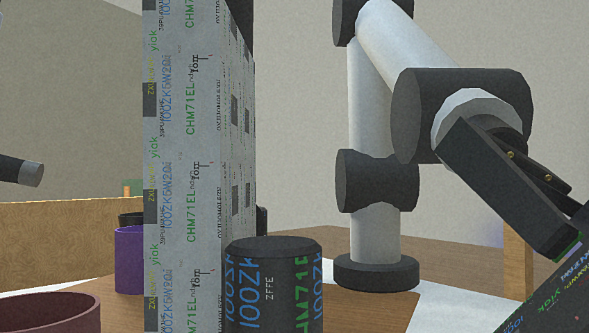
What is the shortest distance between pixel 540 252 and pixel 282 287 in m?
0.141

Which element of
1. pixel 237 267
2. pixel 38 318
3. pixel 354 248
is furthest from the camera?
pixel 354 248

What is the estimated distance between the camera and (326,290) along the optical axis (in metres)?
0.606

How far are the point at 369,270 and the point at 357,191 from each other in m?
0.110

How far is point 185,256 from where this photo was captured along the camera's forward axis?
290 mm

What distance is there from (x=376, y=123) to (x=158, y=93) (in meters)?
0.390

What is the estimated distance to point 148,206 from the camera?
0.954 ft

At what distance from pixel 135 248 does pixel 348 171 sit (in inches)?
12.49

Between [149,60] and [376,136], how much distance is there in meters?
0.393

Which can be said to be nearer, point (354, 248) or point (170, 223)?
point (170, 223)

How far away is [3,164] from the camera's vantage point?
0.488m

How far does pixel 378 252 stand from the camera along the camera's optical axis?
61.2cm

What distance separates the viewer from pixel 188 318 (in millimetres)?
289

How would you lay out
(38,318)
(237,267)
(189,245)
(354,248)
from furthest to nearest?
(354,248) → (38,318) → (189,245) → (237,267)

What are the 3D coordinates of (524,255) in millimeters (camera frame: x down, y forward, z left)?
(377, 1799, -970)

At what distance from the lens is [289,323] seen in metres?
0.259

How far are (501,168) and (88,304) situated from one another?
0.941ft

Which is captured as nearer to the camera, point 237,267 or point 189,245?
point 237,267

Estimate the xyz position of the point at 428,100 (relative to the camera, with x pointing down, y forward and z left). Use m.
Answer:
(-0.060, 0.389, -0.123)

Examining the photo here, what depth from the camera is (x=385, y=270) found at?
0.585 metres

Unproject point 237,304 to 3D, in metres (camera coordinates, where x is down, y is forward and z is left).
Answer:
(0.086, 0.265, 0.036)

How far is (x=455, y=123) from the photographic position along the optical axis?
0.279 m

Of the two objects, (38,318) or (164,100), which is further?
(38,318)
